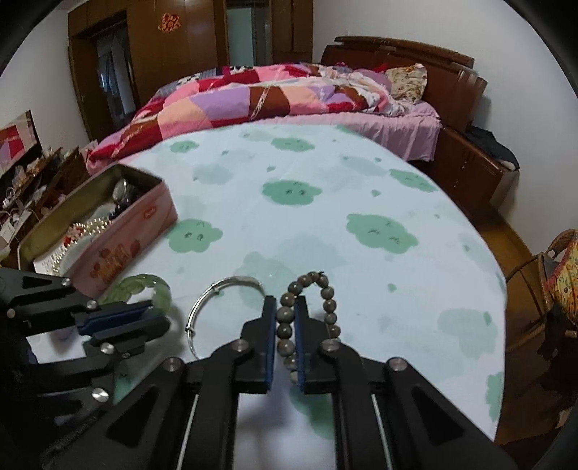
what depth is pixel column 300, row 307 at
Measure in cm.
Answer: approximately 10.7 cm
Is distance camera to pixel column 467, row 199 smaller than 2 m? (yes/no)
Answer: yes
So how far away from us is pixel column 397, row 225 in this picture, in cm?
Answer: approximately 20.1 cm
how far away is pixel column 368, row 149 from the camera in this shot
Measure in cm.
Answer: approximately 30.5 cm
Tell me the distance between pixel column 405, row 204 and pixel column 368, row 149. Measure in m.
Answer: approximately 0.135 m
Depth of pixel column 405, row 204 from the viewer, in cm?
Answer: approximately 21.9 cm
